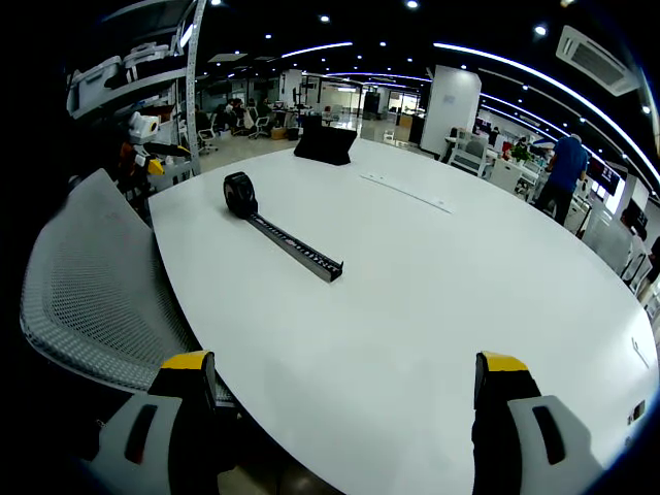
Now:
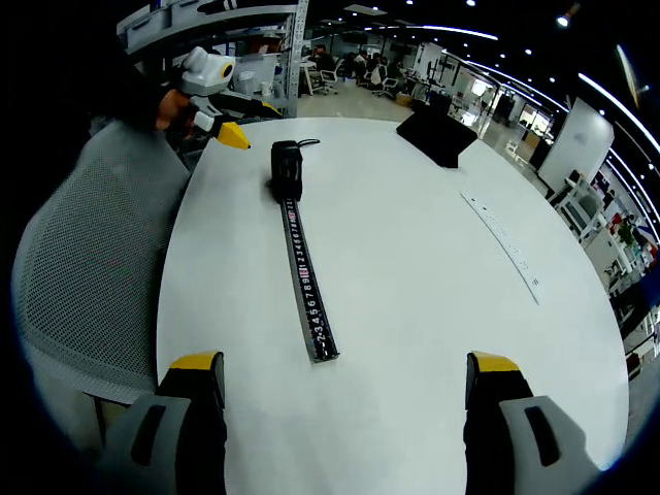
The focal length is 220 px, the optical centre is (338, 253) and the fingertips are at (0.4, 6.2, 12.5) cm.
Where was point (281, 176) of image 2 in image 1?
[241, 197]
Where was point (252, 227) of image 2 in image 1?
[233, 237]
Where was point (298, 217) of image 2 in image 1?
[264, 219]
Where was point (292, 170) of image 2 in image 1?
[247, 191]
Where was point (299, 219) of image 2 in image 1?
[266, 220]
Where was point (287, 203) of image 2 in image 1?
[251, 216]
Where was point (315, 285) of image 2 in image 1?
[302, 244]
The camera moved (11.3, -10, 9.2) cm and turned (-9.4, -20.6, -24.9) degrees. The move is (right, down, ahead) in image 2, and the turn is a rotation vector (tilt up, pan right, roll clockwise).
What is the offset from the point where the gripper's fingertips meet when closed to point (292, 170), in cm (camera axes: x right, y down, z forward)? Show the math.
In image 1: (247, 191)
Lens distortion: small
Corrected for the turn = (247, 191) rotated by (9.4, 20.6, 24.9) degrees = (367, 139)
Shift in x = 367 - 292 = 75 px
Pixels from centre = 367 - 338 = 29 px
Depth = (focal length * move right - pixels from centre * move ahead) / shift = (220 * 11.3 - 29 * 9.2) / 75 = (2486 - 266.8) / 75 = 2219.2 / 75 = 29.6 cm
Right of the camera ~ -6.6 cm
Down from the camera ~ -11.9 cm
Offset = (right, down, depth) - fingertips = (-6.6, -11.9, 29.6) - (0.4, 6.2, 12.5) = (-7.0, -18.1, 17.1) cm
If I closed now, would that point be between the fingertips? no
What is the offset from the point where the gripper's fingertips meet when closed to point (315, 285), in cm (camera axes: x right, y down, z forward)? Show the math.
In image 1: (302, 244)
Lens distortion: small
Corrected for the turn = (302, 244) rotated by (9.4, 20.6, 24.9) degrees = (395, 210)
Shift in x = 395 - 315 = 80 px
Pixels from centre = 395 - 338 = 57 px
Depth = (focal length * move right - pixels from centre * move ahead) / shift = (220 * 11.3 - 57 * 9.2) / 80 = (2486 - 524.4) / 80 = 1961.6 / 80 = 24.5 cm
Right of the camera = (x - centre x) * depth / focal length = (315 - 338) * 24.5 / 220 = -2.6 cm
Down from the camera = (y - centre y) * depth / focal length = (285 - 253) * 24.5 / 220 = 3.6 cm
Offset = (right, down, depth) - fingertips = (-2.6, 3.6, 24.5) - (0.4, 6.2, 12.5) = (-3.0, -2.6, 12.0) cm
If I closed now, would that point be between the fingertips? no
